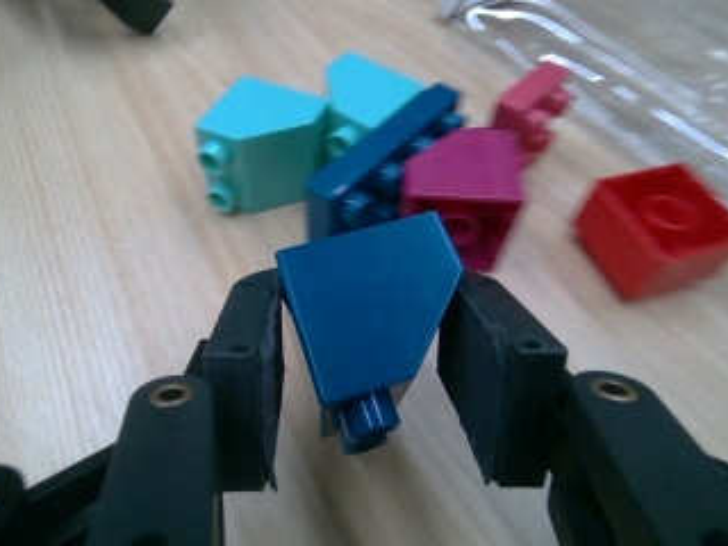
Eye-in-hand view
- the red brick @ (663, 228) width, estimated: 3.7 centimeters
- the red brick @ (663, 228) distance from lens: 13.6 centimeters
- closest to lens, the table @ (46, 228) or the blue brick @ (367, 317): The blue brick
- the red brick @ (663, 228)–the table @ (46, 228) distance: 18.6 centimeters
